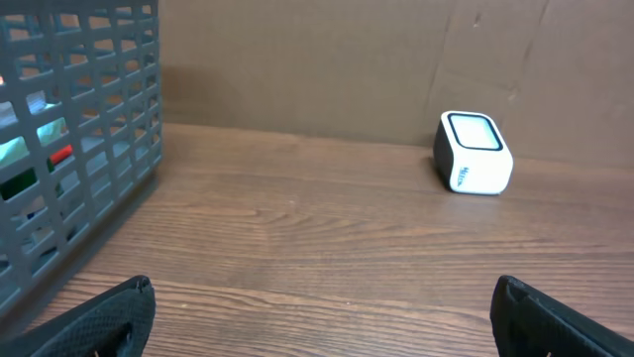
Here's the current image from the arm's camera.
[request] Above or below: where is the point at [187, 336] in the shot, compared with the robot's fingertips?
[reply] The point at [187, 336] appears below the robot's fingertips in the shot.
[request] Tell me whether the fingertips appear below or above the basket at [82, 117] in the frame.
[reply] In the frame, the fingertips are below the basket at [82, 117].
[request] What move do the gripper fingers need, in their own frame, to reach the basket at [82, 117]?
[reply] Should be 19.4 cm left, 0.2 cm up and 18.7 cm forward.
